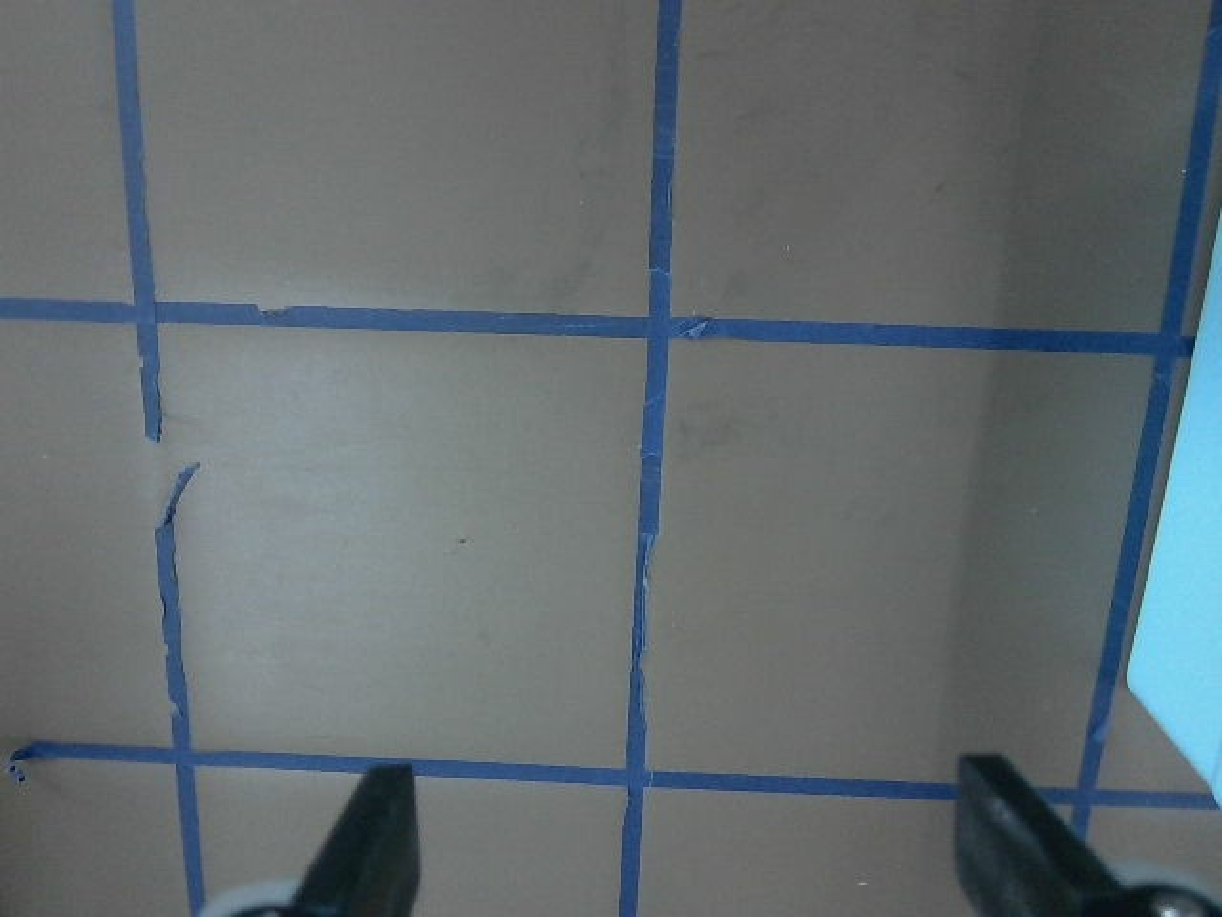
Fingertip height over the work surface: 28.0 centimetres
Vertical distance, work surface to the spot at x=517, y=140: 0.0 centimetres
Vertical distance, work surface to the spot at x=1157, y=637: 2.2 centimetres
